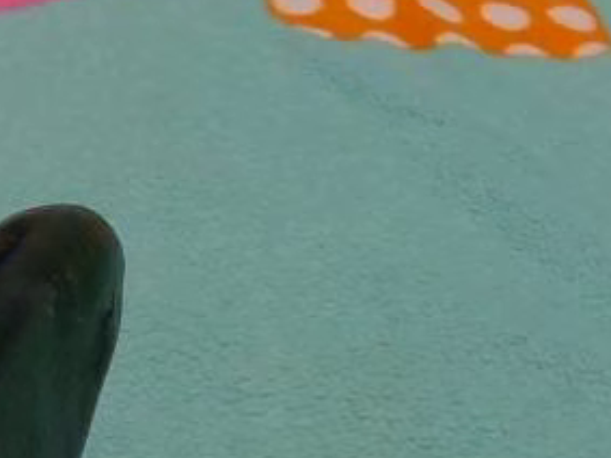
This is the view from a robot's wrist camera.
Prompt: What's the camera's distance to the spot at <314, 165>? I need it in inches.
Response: 10.2 inches

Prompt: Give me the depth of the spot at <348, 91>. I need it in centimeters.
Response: 28.6 centimeters

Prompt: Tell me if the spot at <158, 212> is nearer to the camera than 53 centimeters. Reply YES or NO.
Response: YES

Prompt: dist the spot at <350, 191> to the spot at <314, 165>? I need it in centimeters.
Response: 1.4 centimeters

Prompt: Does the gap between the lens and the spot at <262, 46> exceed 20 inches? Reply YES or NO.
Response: NO

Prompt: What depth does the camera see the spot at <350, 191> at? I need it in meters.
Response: 0.254 meters

